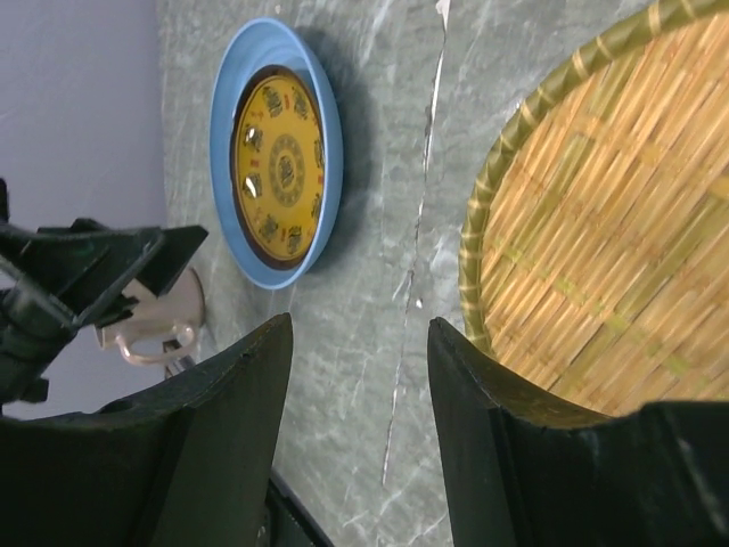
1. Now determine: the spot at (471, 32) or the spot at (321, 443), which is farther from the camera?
the spot at (321, 443)
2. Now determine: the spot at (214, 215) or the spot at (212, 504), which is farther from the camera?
the spot at (214, 215)
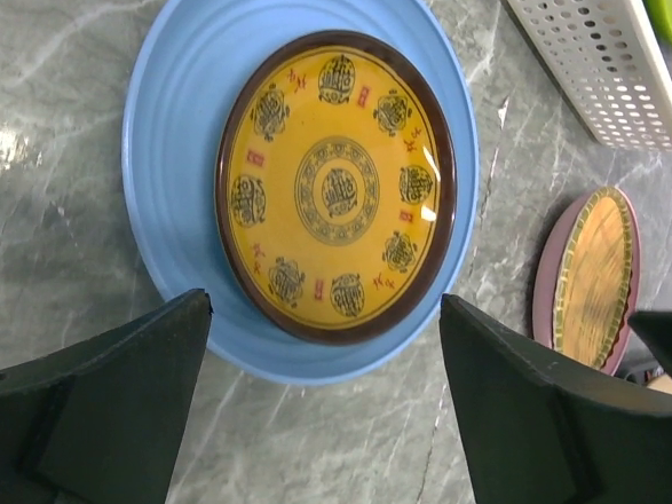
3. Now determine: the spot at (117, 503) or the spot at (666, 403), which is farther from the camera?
the spot at (117, 503)
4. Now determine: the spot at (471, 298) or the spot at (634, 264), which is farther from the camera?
the spot at (634, 264)
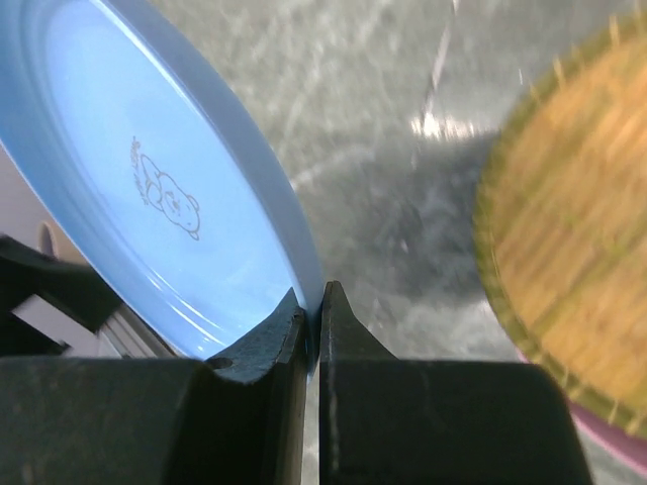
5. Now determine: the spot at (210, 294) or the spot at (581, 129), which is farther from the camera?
the spot at (210, 294)
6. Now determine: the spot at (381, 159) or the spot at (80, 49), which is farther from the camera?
the spot at (381, 159)
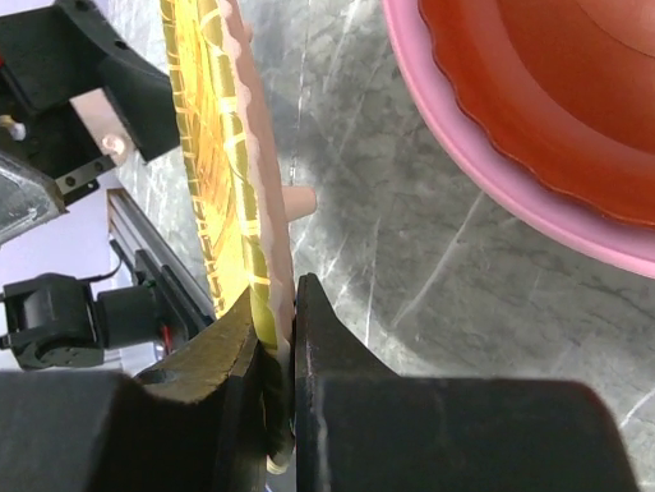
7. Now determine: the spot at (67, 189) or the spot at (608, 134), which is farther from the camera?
the spot at (67, 189)
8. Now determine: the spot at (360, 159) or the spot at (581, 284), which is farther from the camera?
the spot at (360, 159)
